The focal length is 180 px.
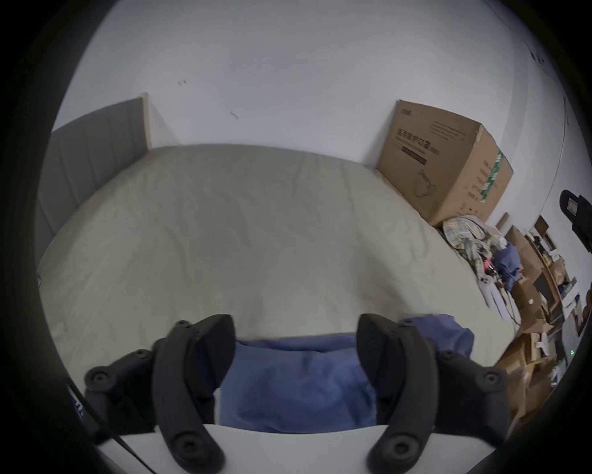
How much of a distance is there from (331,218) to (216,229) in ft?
0.981

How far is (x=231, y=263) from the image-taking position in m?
0.313

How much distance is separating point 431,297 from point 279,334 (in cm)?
37.0

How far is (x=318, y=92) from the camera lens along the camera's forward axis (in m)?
0.726

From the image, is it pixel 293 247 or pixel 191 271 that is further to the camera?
pixel 293 247

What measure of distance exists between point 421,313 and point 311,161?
30.84 inches

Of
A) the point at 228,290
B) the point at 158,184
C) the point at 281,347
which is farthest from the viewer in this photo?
the point at 158,184

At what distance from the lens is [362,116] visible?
82.3 centimetres

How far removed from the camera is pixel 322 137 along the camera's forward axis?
0.915m

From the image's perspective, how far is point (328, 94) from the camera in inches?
28.88

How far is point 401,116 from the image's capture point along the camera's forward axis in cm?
73.5

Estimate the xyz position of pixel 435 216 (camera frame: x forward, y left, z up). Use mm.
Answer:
(585, -590, 90)

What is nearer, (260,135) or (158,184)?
(158,184)

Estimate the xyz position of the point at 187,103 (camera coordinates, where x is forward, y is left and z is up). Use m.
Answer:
(0.668, 0.619, 0.761)

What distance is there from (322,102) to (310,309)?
0.997m

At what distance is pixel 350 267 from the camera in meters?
0.359

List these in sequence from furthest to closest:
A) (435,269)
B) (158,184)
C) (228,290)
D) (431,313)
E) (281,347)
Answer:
(158,184)
(435,269)
(431,313)
(228,290)
(281,347)

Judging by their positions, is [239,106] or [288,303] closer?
[288,303]

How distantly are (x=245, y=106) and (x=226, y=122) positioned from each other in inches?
5.52

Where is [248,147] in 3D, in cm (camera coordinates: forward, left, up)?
(85.0, 26.0, 49.0)

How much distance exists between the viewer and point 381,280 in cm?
34.8

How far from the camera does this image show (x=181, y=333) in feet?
0.214

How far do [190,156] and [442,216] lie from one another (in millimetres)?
1178
